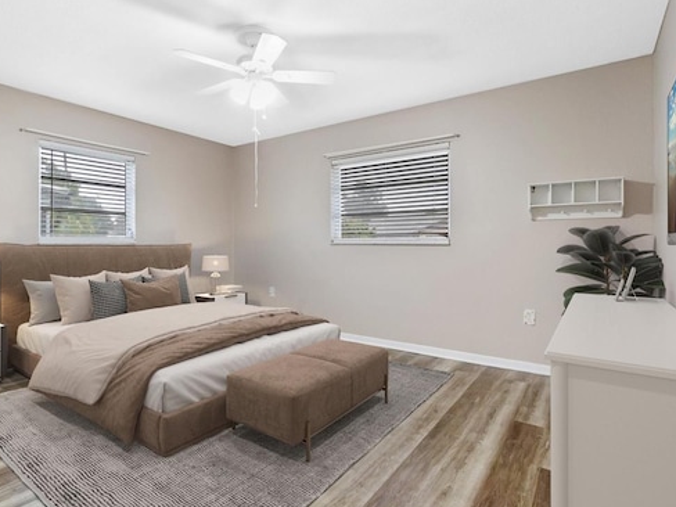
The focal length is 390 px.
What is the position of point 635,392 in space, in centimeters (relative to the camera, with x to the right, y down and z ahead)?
(82, 39, 117)

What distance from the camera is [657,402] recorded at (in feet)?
3.76

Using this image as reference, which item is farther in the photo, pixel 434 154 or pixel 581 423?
pixel 434 154

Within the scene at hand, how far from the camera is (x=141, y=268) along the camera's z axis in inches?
174

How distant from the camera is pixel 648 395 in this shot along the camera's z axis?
1.15m

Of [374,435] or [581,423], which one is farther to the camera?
[374,435]

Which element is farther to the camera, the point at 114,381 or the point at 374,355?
the point at 374,355

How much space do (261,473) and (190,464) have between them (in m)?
0.39

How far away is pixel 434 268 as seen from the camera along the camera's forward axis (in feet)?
13.8

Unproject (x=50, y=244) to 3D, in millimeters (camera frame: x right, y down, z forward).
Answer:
(-2918, -93, 3800)

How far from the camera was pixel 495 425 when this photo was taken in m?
2.67

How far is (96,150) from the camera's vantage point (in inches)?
164

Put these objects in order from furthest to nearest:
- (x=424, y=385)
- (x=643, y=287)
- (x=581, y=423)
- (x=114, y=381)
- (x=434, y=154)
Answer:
(x=434, y=154), (x=424, y=385), (x=643, y=287), (x=114, y=381), (x=581, y=423)

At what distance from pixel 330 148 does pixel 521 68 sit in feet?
7.41

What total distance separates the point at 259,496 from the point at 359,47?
2.93m

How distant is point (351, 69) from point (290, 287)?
2951mm

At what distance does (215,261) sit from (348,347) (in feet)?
8.90

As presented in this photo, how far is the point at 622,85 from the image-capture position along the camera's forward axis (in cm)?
328

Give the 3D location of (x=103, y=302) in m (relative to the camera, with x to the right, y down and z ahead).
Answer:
(-2.12, 0.44, 3.43)

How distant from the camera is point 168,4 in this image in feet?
7.56

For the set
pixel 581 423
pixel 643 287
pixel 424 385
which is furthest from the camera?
pixel 424 385

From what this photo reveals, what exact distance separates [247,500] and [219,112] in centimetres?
381

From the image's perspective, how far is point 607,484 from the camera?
47.4 inches
